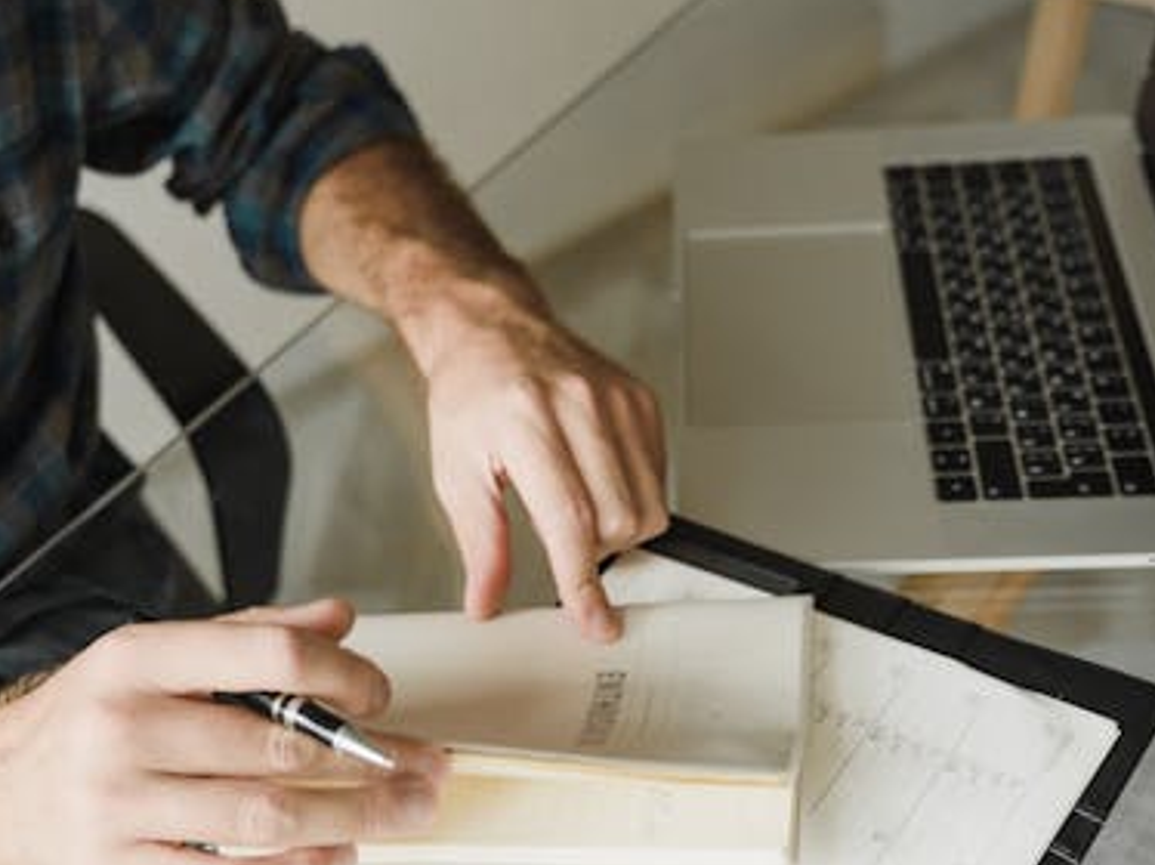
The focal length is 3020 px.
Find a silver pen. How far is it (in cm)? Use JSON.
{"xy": [310, 724], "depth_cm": 107.8}
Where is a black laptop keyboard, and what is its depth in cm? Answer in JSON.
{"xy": [1026, 338], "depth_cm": 143.6}
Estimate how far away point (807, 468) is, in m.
1.380
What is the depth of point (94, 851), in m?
1.097
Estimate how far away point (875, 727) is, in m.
1.166
